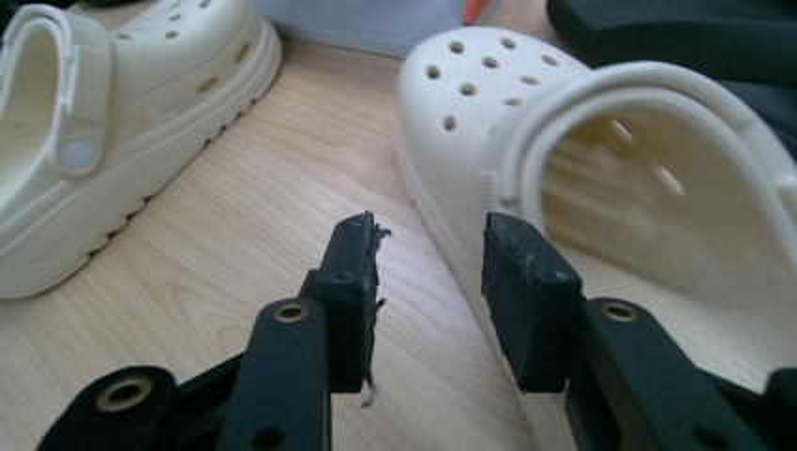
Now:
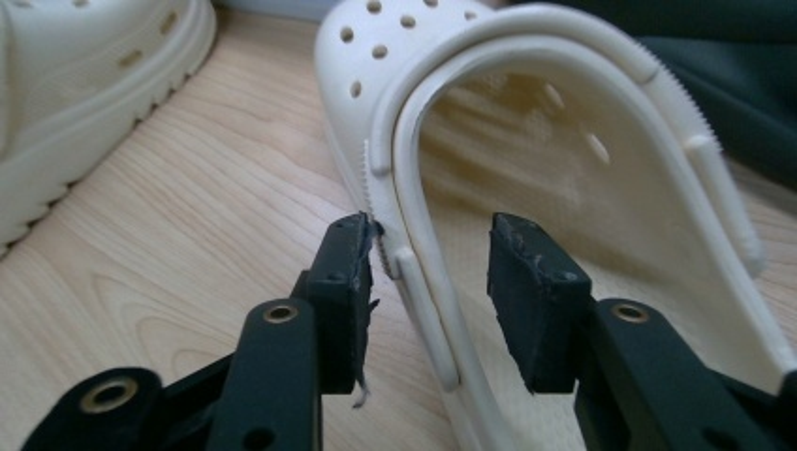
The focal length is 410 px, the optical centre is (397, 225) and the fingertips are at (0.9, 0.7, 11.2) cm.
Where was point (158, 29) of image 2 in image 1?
[233, 58]
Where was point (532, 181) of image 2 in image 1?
[600, 210]
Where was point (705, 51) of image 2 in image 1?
[763, 95]
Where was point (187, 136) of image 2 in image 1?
[256, 156]
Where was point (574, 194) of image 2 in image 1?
[644, 223]
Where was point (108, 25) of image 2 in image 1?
[192, 54]
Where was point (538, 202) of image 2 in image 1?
[610, 229]
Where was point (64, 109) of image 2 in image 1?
[148, 130]
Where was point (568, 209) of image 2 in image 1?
[640, 237]
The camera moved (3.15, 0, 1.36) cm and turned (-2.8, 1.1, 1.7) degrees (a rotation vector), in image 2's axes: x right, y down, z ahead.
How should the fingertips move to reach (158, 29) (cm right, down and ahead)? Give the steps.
Match in image 1: (233, 58)
Lens distortion: small
With the camera's turn undone = (233, 58) rotated by (2.8, -1.1, -1.7) degrees = (215, 38)
Parallax in x = 215 - 158 = 57 px
Pixels from centre = 215 - 397 = -182 px
Depth = (focal length * move right - pixels from centre * move ahead) / parallax = (410 * 3.15 - (-182) * 1.36) / 57 = (1291.5 - (-247.52)) / 57 = 1539.02 / 57 = 27.0 cm
Right of the camera ~ -15.9 cm
Down from the camera ~ -13.1 cm
Offset = (right, down, depth) - fingertips = (-15.9, -13.1, 27.0) - (0.9, 0.7, 11.2) = (-16.8, -13.8, 15.8) cm
Would closing now pinch that exact spot? no
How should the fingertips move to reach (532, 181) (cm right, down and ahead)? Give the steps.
Match in image 1: (600, 210)
Lens distortion: small
With the camera's turn undone = (600, 210) rotated by (2.8, -1.1, -1.7) degrees = (590, 184)
Parallax in x = 590 - 532 = 58 px
Pixels from centre = 590 - 397 = 193 px
Depth = (focal length * move right - pixels from centre * move ahead) / parallax = (410 * 3.15 - 193 * 1.36) / 58 = (1291.5 - 262.48) / 58 = 1029.02 / 58 = 17.7 cm
Right of the camera = (x - centre x) * depth / focal length = (532 - 397) * 17.7 / 410 = 5.8 cm
Down from the camera = (y - centre y) * depth / focal length = (181 - 225) * 17.7 / 410 = -1.9 cm
Offset = (right, down, depth) - fingertips = (5.8, -1.9, 17.7) - (0.9, 0.7, 11.2) = (4.9, -2.6, 6.5) cm
Would closing now pinch that exact spot? no
